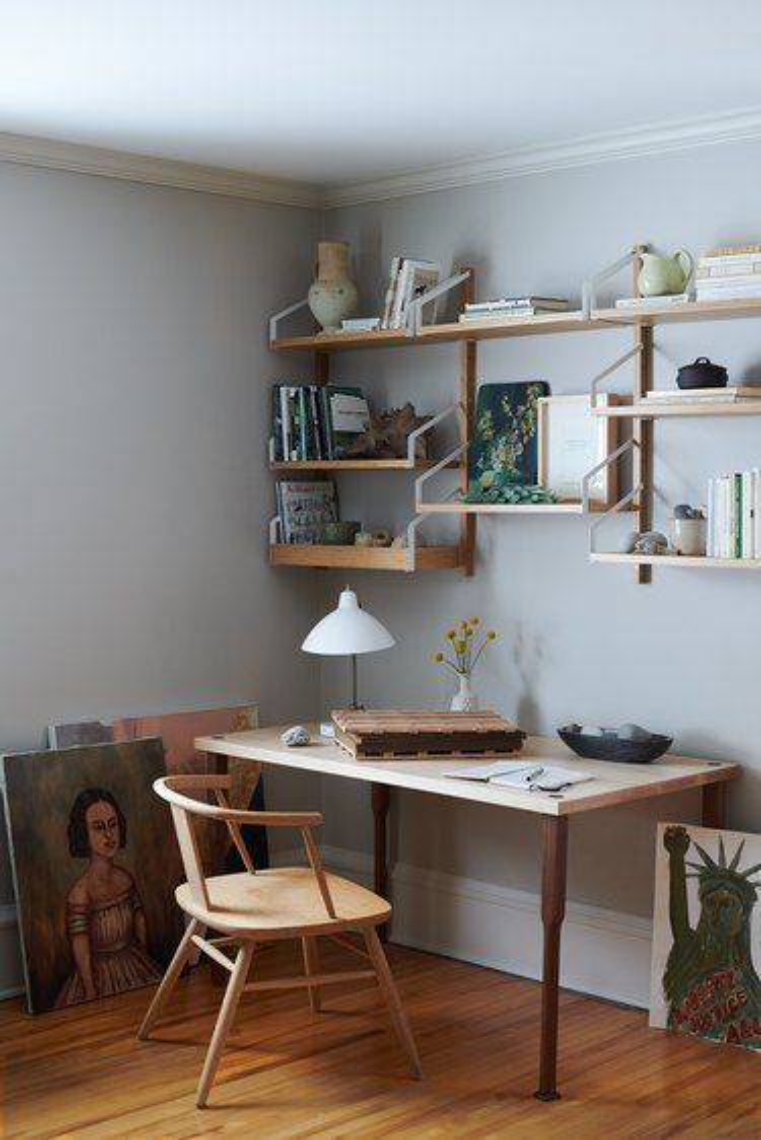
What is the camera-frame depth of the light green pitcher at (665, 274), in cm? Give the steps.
Opposite edges: (637, 274), (693, 274)
Actual span parallel to the image plane ≈ 14.8 cm
Apparent span = 693 - 637 = 56 px
Focal length ≈ 1600 px
Depth = focal length * actual span / apparent span = 1600 * 14.8 / 56 = 422.9 cm
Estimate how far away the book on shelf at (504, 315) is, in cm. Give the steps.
Opposite edges: (461, 315), (561, 314)
Actual span parallel to the image plane ≈ 28.4 cm
Apparent span = sqrt((561 - 461)^2 + (315 - 314)^2) = 100 px
Depth = focal length * actual span / apparent span = 1600 * 28.4 / 100 = 454.4 cm
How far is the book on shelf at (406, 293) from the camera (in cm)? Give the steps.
Opposite edges: (403, 258), (403, 329)
Actual span parallel to the image plane ≈ 21.7 cm
Apparent span = 329 - 258 = 71 px
Depth = focal length * actual span / apparent span = 1600 * 21.7 / 71 = 489.0 cm
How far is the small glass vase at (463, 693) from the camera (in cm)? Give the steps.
Opposite edges: (463, 674), (463, 711)
Actual span parallel to the image plane ≈ 11.1 cm
Apparent span = 711 - 674 = 37 px
Depth = focal length * actual span / apparent span = 1600 * 11.1 / 37 = 480.0 cm
